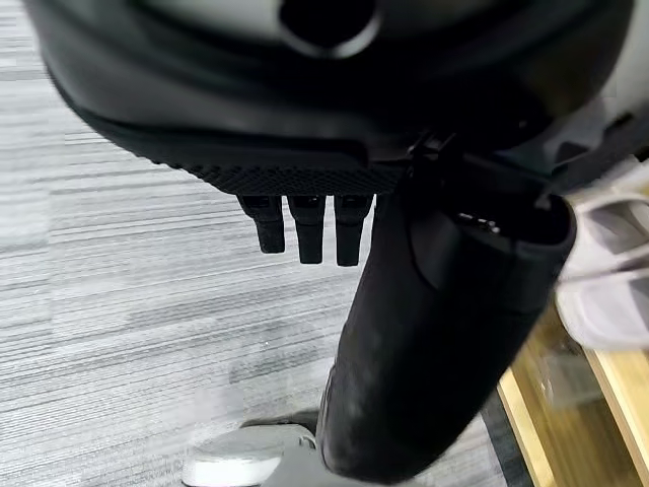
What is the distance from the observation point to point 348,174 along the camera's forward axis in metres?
0.066

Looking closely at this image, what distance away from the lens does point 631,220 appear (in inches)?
14.70

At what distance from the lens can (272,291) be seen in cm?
56.7

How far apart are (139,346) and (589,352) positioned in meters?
0.620

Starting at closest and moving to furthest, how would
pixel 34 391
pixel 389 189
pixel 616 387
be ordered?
pixel 389 189
pixel 616 387
pixel 34 391

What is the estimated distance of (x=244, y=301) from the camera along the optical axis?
0.551 metres

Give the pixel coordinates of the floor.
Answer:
(122, 304)

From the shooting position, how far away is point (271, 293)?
0.565 m

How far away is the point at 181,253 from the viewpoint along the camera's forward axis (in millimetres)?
556

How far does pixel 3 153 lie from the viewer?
54.8cm

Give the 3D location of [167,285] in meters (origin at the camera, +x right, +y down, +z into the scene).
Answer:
(-0.297, 0.052, 0.532)

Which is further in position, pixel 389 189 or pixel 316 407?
pixel 316 407

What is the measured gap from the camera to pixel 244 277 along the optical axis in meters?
0.565

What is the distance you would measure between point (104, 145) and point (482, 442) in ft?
2.960

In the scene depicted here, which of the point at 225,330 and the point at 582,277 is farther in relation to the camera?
the point at 225,330

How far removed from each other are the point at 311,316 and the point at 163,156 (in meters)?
0.524

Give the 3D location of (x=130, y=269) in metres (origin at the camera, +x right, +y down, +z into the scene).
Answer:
(-0.359, 0.024, 0.528)

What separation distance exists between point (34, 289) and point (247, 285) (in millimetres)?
326
